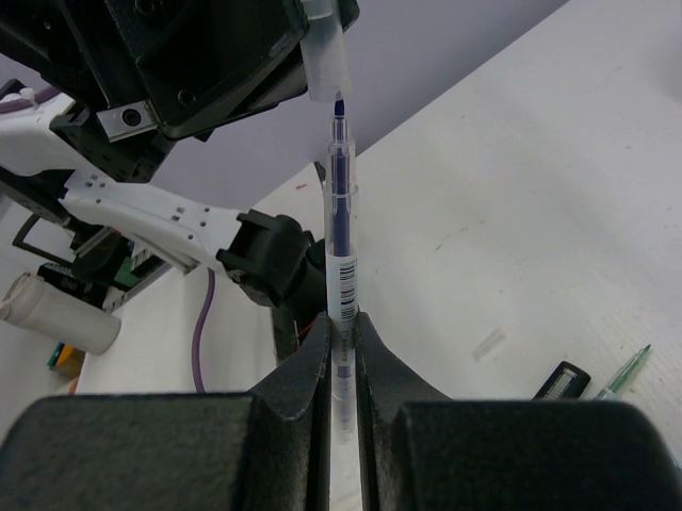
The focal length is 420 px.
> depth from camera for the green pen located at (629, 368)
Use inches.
12.0 inches
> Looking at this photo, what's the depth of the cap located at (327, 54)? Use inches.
3.6 inches
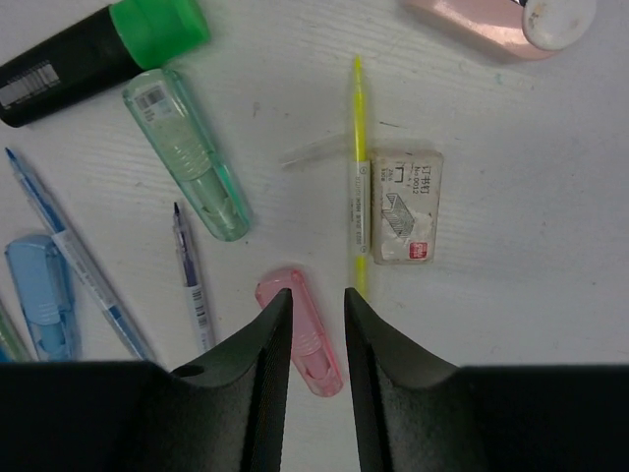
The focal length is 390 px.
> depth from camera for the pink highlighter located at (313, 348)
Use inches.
8.5 inches
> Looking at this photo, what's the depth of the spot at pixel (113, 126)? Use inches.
7.3 inches
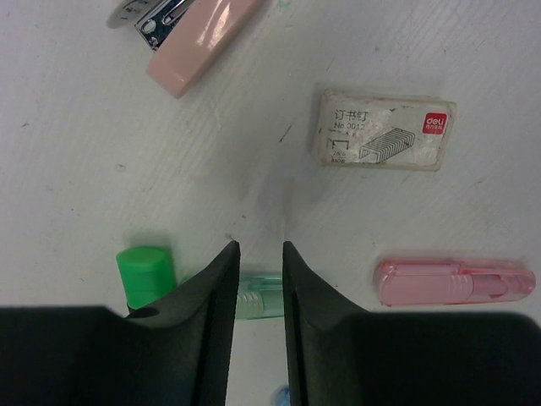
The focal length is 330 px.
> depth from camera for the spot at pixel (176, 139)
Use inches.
6.1 inches
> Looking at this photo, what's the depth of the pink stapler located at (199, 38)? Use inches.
4.6 inches
